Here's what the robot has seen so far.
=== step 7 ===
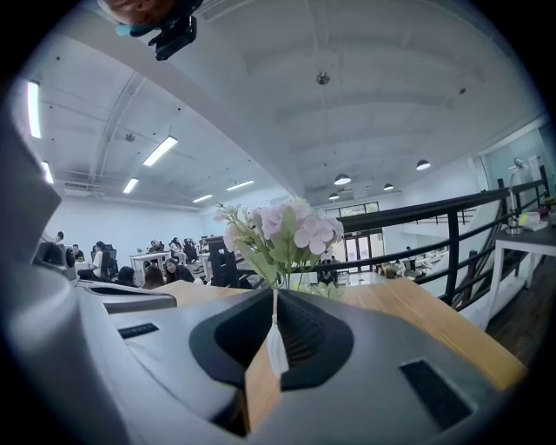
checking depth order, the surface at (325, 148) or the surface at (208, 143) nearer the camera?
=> The surface at (208, 143)
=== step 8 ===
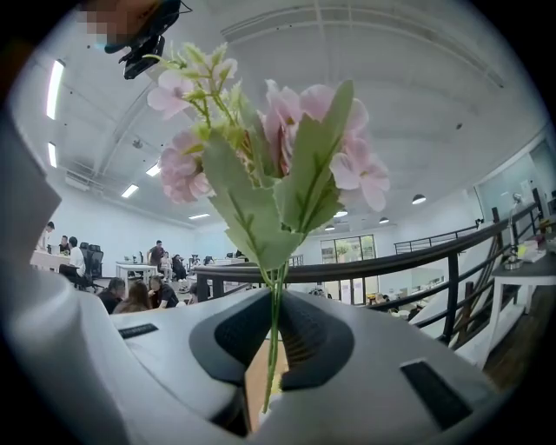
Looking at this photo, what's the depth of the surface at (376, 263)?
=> Approx. 1.7 ft
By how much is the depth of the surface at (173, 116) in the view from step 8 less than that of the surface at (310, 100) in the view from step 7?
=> 1.6 ft
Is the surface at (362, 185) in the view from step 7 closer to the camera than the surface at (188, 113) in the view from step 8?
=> No
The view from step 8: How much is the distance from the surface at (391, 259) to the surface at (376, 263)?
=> Approx. 0.3 ft
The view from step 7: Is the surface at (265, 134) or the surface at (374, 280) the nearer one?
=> The surface at (265, 134)
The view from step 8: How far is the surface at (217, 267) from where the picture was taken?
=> Approx. 2.4 ft
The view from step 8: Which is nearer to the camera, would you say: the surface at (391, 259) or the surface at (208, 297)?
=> The surface at (391, 259)
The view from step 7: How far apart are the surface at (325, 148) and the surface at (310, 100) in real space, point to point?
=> Approx. 6.7 ft
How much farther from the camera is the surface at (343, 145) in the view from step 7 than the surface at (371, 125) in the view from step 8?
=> 5.3 ft
